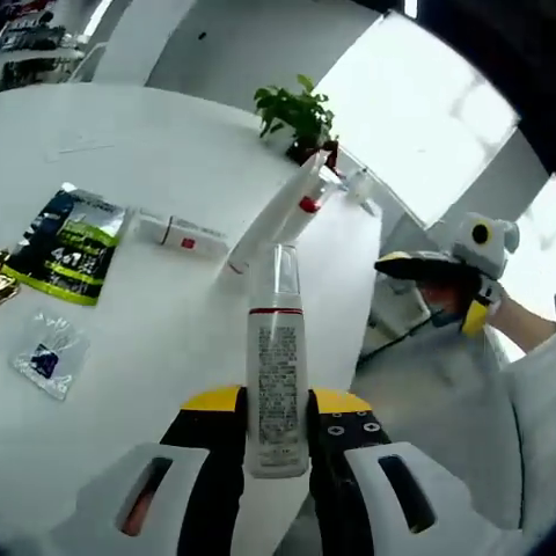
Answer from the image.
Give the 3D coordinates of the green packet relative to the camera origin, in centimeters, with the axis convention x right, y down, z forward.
(-20.8, -2.4, 18.5)
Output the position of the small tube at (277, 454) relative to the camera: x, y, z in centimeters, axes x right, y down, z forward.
(0.4, 7.3, 8.2)
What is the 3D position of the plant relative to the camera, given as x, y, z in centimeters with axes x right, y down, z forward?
(13.8, -65.4, 79.6)
